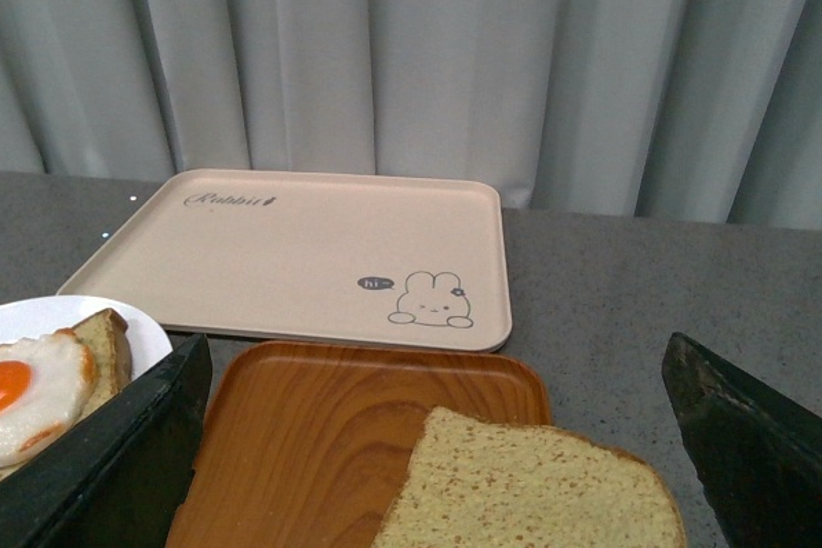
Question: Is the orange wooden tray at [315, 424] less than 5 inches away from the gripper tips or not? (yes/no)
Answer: No

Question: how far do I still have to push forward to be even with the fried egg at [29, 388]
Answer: Ignoring sideways offset, the fried egg at [29, 388] is ahead of the fingertips along the approach axis by 6 inches.

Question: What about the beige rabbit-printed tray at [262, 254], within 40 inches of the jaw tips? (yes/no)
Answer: Yes

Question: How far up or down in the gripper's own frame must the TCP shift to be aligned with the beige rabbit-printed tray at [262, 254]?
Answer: The TCP, moving up or down in the gripper frame to center on the beige rabbit-printed tray at [262, 254], needs to go 9 inches down.

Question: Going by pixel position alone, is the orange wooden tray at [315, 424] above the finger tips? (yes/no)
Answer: No.

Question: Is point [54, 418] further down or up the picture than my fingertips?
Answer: In the picture, point [54, 418] appears further down.

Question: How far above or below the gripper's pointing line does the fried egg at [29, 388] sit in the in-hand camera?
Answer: Measured in the wrist cam image, the fried egg at [29, 388]'s vertical distance from the end effector's aim line is 7 inches down.

